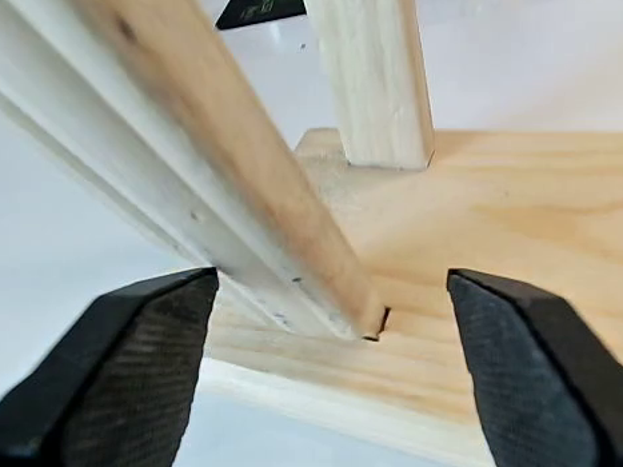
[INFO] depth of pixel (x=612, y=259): 12.7 centimeters
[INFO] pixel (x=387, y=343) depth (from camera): 12.3 centimeters
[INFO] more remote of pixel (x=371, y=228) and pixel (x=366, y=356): pixel (x=371, y=228)
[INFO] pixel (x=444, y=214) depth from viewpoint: 16.2 centimeters
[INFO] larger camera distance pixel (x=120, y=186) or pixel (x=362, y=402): pixel (x=362, y=402)
